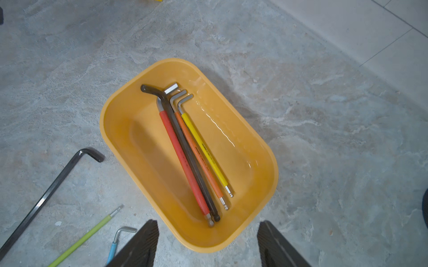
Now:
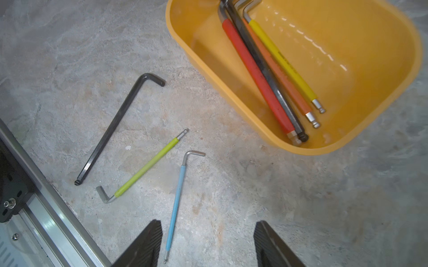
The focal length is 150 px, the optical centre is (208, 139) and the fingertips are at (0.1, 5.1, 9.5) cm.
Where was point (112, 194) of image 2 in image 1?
out of view
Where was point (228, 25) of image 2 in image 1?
[164, 116]
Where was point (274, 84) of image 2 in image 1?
[196, 173]
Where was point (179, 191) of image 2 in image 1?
out of view
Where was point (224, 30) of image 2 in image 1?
[161, 118]
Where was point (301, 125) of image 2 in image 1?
[214, 208]
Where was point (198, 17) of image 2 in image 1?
[140, 103]
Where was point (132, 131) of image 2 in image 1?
[64, 205]
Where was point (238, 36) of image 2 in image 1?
[171, 127]
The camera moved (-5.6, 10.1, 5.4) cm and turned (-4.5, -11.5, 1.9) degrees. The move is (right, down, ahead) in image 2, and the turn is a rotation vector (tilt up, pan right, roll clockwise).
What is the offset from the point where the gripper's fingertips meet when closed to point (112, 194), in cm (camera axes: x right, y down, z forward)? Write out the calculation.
Match in image 1: out of view, so can't triangulate
Estimated depth: about 23.5 cm
Right of the camera: about -15.0 cm
Down from the camera: about 8.0 cm
Offset = (right, down, depth) - fingertips = (-15.0, 8.0, 23.5) - (0.1, 5.1, 9.5) = (-15.1, 2.9, 14.0) cm
Between the fingers? no
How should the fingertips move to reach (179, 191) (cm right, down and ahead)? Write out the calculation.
Match in image 1: out of view, so can't triangulate
Estimated depth: about 21.5 cm
Right of the camera: about -4.2 cm
Down from the camera: about 7.0 cm
Offset = (right, down, depth) - fingertips = (-4.2, 7.0, 21.5) - (0.1, 5.1, 9.5) = (-4.3, 1.9, 12.0) cm
Between the fingers? no
